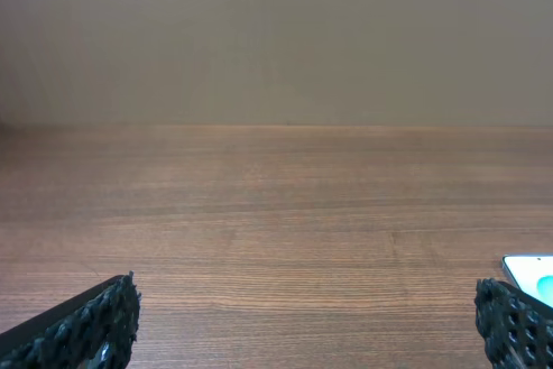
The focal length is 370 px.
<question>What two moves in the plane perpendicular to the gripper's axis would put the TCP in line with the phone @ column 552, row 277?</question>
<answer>21.1 centimetres to the right / 15.5 centimetres down.</answer>
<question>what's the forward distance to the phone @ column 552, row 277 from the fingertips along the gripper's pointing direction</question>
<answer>17.3 centimetres.</answer>
